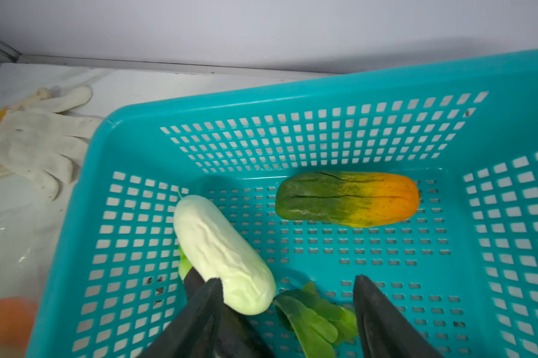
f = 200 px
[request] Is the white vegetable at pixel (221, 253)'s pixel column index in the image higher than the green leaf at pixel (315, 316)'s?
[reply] No.
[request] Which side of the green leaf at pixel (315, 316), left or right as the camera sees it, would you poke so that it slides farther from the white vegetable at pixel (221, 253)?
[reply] Left.
